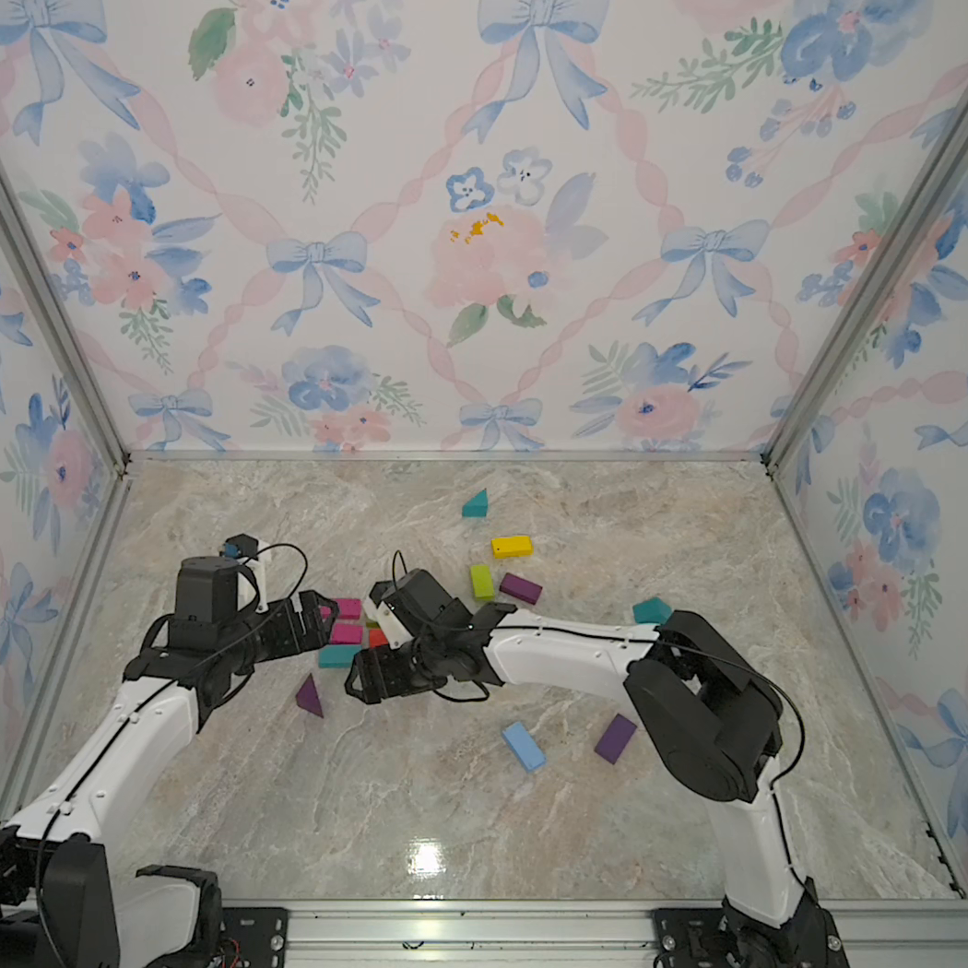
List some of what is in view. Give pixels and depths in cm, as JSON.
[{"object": "purple triangular block", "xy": [308, 696], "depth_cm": 92.6}, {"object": "yellow small block", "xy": [503, 548], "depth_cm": 110.1}, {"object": "dark purple small block", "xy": [528, 591], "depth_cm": 105.7}, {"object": "purple rectangular block", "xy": [614, 741], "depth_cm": 90.4}]
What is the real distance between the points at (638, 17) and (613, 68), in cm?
5.2
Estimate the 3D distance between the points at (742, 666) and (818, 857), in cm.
44.4
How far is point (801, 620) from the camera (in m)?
1.030
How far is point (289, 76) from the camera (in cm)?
81.1
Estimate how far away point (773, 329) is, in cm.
107.1
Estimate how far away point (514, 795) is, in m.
0.863
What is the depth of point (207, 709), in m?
0.625
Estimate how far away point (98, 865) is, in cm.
41.8
